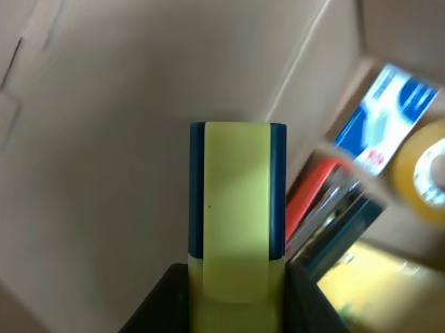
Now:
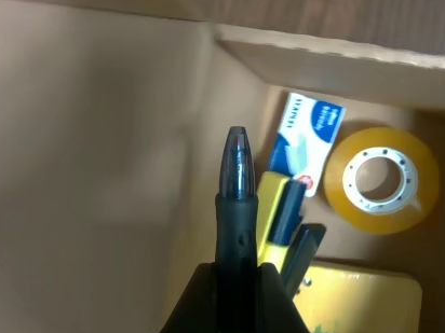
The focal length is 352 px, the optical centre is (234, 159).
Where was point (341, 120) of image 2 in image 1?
[431, 104]
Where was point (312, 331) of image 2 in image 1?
[339, 306]
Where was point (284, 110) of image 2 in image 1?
[373, 83]
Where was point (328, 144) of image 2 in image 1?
[410, 126]
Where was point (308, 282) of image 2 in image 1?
[349, 258]
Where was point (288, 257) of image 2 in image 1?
[341, 222]
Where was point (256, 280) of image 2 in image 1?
on the gripper
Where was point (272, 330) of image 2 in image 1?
on the gripper
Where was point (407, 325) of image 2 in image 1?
out of view
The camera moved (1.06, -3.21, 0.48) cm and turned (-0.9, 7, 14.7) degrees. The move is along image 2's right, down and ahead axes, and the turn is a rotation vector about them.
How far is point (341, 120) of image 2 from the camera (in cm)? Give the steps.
Same point in image 1: (431, 104)
Lens distortion: small
With the camera's turn undone = (431, 104) rotated by (0.9, -7, -14.7) degrees = (359, 61)
Disparity in y = 61 - 120 = -59 px
Pixels from centre = 61 - 159 = -98 px
Depth = (focal length * move down - pixels from centre * move ahead) / disparity = (352 * (-3.21) - (-98) * 0.48) / (-59) = (-1129.92 - (-47.04)) / (-59) = -1082.88 / (-59) = 18.4 cm
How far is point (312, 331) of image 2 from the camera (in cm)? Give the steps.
Same point in image 1: (339, 306)
Lens distortion: small
With the camera's turn undone = (339, 306) rotated by (0.9, -7, -14.7) degrees = (325, 270)
Disparity in y = 270 - 331 = -61 px
Pixels from centre = 270 - 159 = 111 px
Depth = (focal length * move down - pixels from centre * move ahead) / disparity = (352 * (-3.21) - 111 * 0.48) / (-61) = (-1129.92 - 53.28) / (-61) = -1183.2 / (-61) = 19.4 cm
